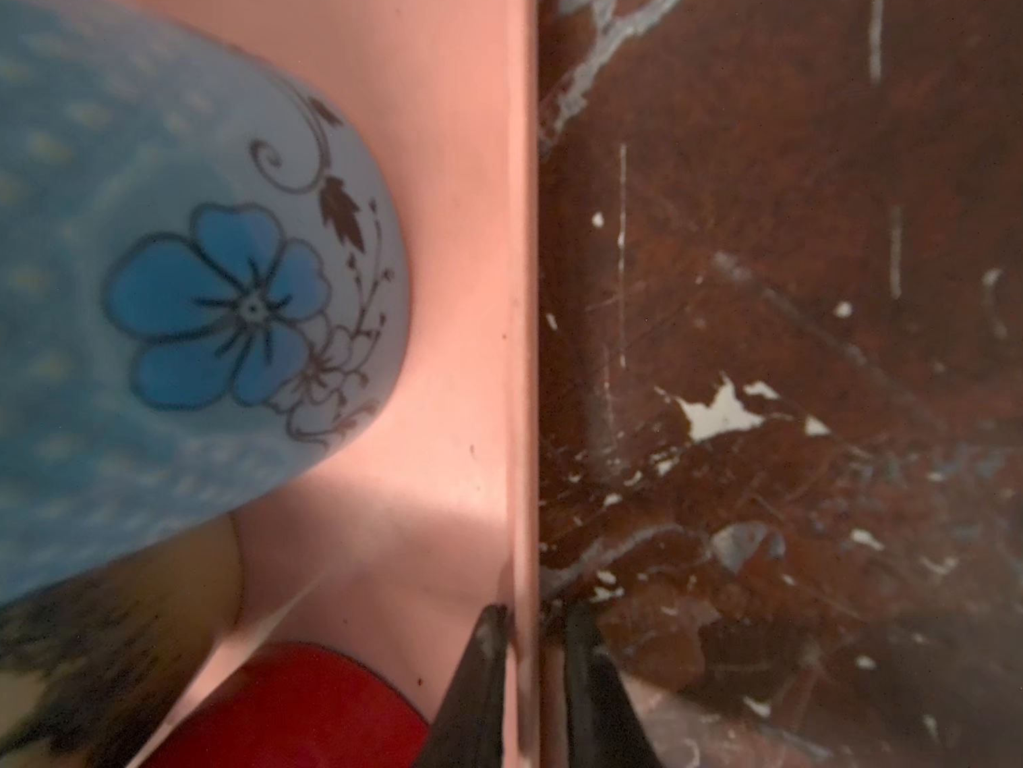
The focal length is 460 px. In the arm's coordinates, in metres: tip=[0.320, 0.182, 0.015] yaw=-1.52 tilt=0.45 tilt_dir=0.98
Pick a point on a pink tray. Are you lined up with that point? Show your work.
Pink tray: at (395, 538)
Going straight down, the gripper lands at: (524, 627)
Gap right in the image ≈ -0.032 m
Gap up in the image ≈ 0.012 m
Image right, in the arm's axes = (cos(yaw), sin(yaw)) = (cos(-1.52), sin(-1.52)) = (0.051, -0.999)
Image up, in the arm's axes = (-sin(yaw), cos(yaw)) = (0.999, 0.051)
Move = gap right × image right + gap up × image up = -0.032 × (0.051, -0.999) + 0.012 × (0.999, 0.051) = (0.010, 0.033) m
Goal = tip + move = (0.320, 0.182) + (0.010, 0.033) = (0.330, 0.215) m
Length of the move = √(0.010² + 0.033²) = 0.034 m
Lined up (within 0.02 m)? 0.034 ≥ 0.02, so no
